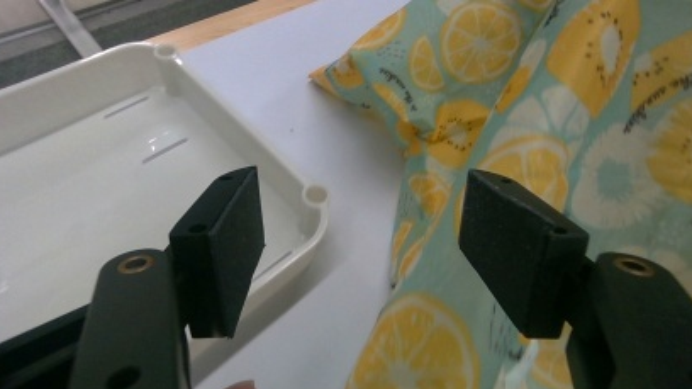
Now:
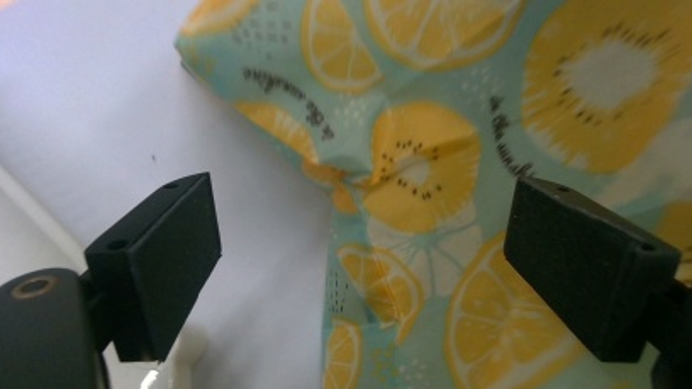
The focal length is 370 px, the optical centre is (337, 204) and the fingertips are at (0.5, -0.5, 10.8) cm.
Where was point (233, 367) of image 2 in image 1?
[338, 242]
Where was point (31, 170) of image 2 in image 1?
[230, 127]
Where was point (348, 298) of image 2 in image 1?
[411, 206]
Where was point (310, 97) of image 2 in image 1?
[407, 88]
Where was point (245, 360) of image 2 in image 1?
[344, 240]
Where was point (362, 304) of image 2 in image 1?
[418, 208]
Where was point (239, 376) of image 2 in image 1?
[341, 248]
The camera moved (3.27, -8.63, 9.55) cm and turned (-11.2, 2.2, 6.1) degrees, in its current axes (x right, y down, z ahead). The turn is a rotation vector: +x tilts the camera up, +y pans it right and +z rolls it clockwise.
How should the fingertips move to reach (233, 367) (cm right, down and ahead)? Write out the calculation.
Same point in image 1: (338, 242)
Lens distortion: small
With the camera's turn undone = (338, 242) rotated by (11.2, -2.2, -6.1) degrees = (324, 170)
Shift in y = 170 - 367 = -197 px
Pixels from centre = 170 - 204 = -34 px
Depth = (focal length × move down - pixels from centre × move ahead) / shift = (370 × (-8.63) - (-34) × 9.55) / (-197) = (-3193.1 - (-324.7)) / (-197) = -2868.4 / (-197) = 14.6 cm
Right of the camera = (x - centre x) × depth / focal length = (233 - 337) × 14.6 / 370 = -4.1 cm
Down from the camera = (y - centre y) × depth / focal length = (367 - 204) × 14.6 / 370 = 6.4 cm
From the fingertips = (right, down, depth) - fingertips = (-4.1, 6.4, 14.6) - (0.5, -0.5, 10.8) = (-4.6, 6.9, 3.8) cm
If I closed now, would that point be between the fingertips? no
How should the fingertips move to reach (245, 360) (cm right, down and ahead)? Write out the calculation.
Same point in image 1: (344, 240)
Lens distortion: small
With the camera's turn undone = (344, 240) rotated by (11.2, -2.2, -6.1) degrees = (330, 167)
Shift in y = 167 - 360 = -193 px
Pixels from centre = 167 - 204 = -37 px
Depth = (focal length × move down - pixels from centre × move ahead) / shift = (370 × (-8.63) - (-37) × 9.55) / (-193) = (-3193.1 - (-353.35)) / (-193) = -2839.75 / (-193) = 14.7 cm
Right of the camera = (x - centre x) × depth / focal length = (245 - 337) × 14.7 / 370 = -3.7 cm
Down from the camera = (y - centre y) × depth / focal length = (360 - 204) × 14.7 / 370 = 6.2 cm
From the fingertips = (right, down, depth) - fingertips = (-3.7, 6.2, 14.7) - (0.5, -0.5, 10.8) = (-4.2, 6.7, 3.9) cm
If I closed now, would that point be between the fingertips? no
